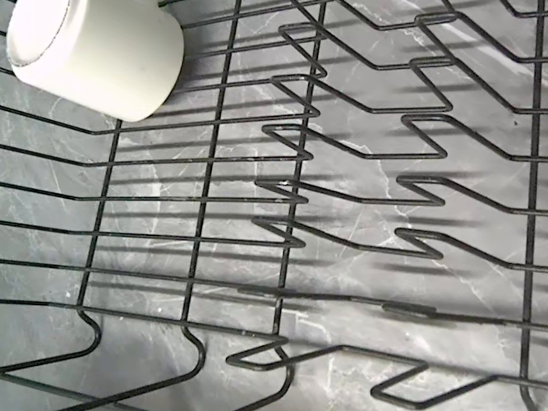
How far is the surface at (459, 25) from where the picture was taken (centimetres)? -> About 31.4 centimetres.
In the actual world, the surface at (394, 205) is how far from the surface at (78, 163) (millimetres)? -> Just about 287 millimetres.
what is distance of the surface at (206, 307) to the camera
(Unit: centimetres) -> The camera is 40.4 centimetres from the surface at (206, 307).
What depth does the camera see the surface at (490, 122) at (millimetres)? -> Roughly 291 millimetres from the viewpoint.
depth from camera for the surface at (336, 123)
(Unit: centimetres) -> Somewhere near 36.1 centimetres.
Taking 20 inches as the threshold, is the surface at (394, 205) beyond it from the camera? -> no
